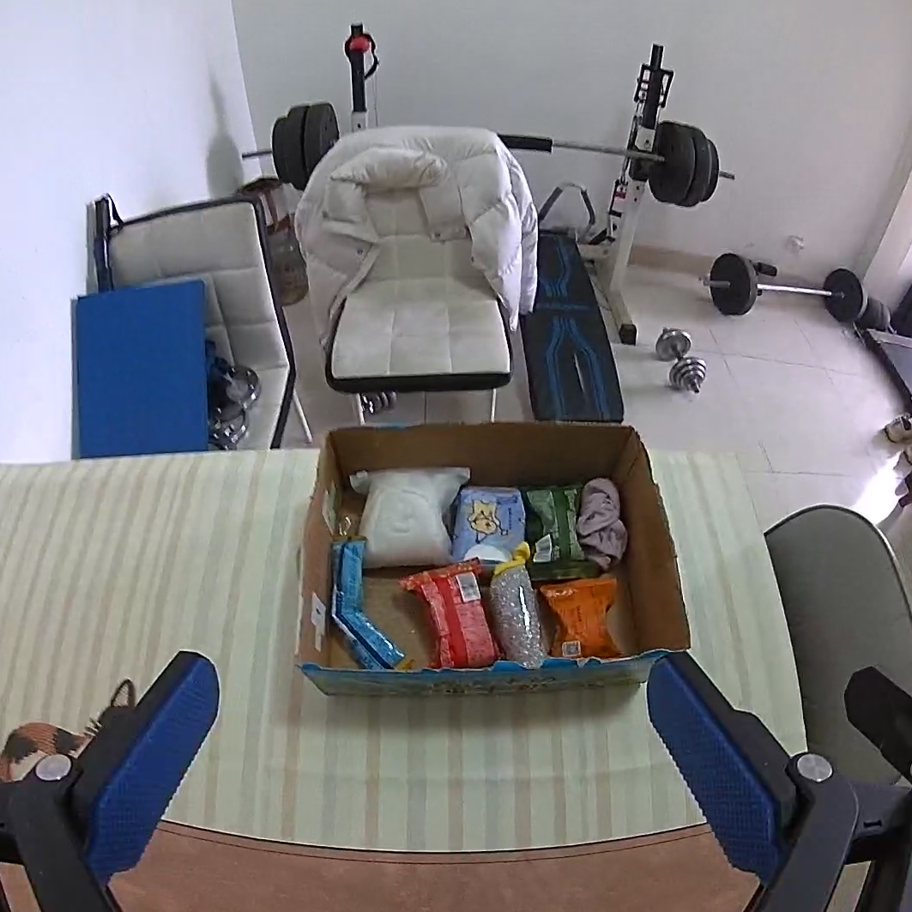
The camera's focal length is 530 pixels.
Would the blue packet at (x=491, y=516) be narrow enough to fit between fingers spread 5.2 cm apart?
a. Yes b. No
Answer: b. No
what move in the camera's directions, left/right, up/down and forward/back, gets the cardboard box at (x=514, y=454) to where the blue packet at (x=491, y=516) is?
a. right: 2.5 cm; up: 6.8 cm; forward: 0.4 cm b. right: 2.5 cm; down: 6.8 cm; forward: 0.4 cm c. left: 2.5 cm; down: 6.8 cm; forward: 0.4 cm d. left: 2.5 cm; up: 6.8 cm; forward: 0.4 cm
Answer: c. left: 2.5 cm; down: 6.8 cm; forward: 0.4 cm
